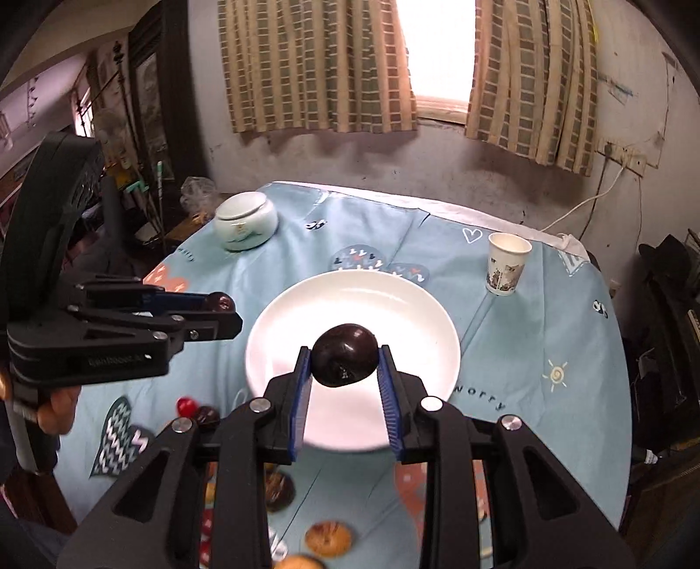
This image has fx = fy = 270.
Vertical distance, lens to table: 290 mm
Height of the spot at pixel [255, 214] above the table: 64 mm
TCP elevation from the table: 174 mm
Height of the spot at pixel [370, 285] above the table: 15 mm
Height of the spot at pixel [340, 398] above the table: 0 mm
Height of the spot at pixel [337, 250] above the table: 0 mm
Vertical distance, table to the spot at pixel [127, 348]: 229 mm
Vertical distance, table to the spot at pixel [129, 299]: 199 mm
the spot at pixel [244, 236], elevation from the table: 36 mm
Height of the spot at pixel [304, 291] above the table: 21 mm
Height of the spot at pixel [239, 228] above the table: 55 mm
